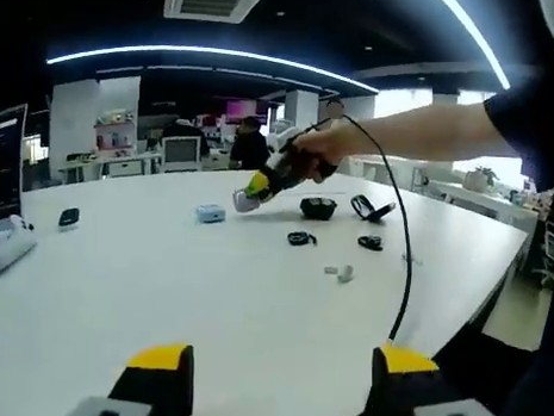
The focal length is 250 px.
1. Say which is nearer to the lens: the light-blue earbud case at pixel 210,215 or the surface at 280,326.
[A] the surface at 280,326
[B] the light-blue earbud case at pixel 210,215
[A]
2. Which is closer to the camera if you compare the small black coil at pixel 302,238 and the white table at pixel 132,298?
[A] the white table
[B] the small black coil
[A]
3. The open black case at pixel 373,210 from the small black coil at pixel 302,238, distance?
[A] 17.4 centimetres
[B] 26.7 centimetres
[B]
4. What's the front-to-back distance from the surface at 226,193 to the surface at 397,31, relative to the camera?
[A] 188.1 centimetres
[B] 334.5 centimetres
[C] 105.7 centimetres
[A]
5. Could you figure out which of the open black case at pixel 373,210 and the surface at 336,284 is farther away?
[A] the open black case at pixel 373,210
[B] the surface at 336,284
[A]
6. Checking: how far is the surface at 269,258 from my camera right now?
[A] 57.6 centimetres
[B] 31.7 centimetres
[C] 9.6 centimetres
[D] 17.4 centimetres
[B]
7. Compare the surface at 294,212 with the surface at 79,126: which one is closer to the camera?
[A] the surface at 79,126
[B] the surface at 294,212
[B]
